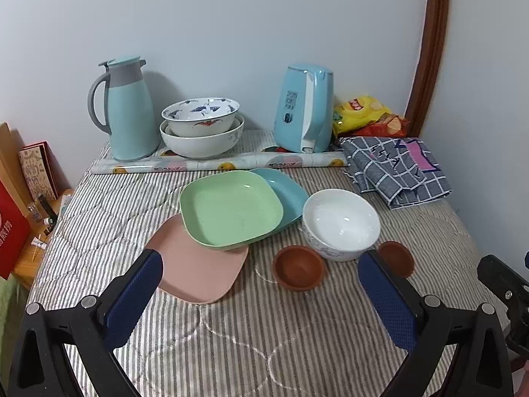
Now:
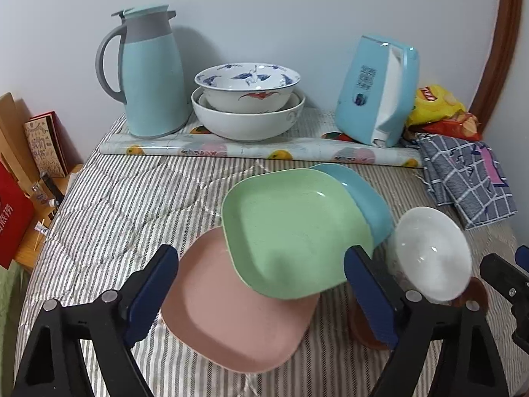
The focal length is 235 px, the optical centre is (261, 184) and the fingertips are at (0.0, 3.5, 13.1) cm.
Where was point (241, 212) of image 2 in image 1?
[193, 203]
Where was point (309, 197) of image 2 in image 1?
[241, 189]
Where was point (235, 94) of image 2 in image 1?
[190, 123]
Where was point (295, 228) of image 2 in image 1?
[231, 210]
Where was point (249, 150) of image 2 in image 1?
[203, 164]
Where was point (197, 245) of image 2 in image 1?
[164, 227]
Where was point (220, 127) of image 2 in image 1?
[182, 149]
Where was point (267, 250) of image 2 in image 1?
[211, 225]
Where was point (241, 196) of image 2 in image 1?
[192, 192]
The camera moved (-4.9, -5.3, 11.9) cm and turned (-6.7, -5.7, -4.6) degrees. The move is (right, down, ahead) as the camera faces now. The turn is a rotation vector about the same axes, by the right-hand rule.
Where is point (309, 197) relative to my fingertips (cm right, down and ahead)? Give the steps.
Same point in image 1: (241, 189)
Lens distortion: small
With the camera's turn undone = (241, 189) rotated by (6.7, 5.7, 4.6) degrees = (265, 161)
Shift in x = 265 - 309 = -44 px
Pixels from centre = 265 - 261 = 4 px
Depth = (focal length * move right - pixels from centre * move ahead) / shift = (235 * (-4.9) - 4 * 11.9) / (-44) = (-1151.5 - 47.6) / (-44) = -1199.1 / (-44) = 27.3 cm
Right of the camera: about 5.8 cm
Down from the camera: about 1.5 cm
Offset = (right, down, depth) - fingertips = (5.8, 1.5, 27.3) - (0.0, 3.5, 13.1) = (5.8, -2.0, 14.2) cm
Is that point where the fingertips would close? no
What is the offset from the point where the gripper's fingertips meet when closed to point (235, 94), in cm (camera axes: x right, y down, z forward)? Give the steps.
Same point in image 1: (190, 123)
Lens distortion: too large to triangulate
Depth: about 31.5 cm
Right of the camera: about -3.7 cm
Down from the camera: about -12.8 cm
Offset = (right, down, depth) - fingertips = (-3.7, -12.8, 31.5) - (0.0, 3.5, 13.1) = (-3.7, -16.3, 18.4) cm
Is that point where the fingertips would close? no
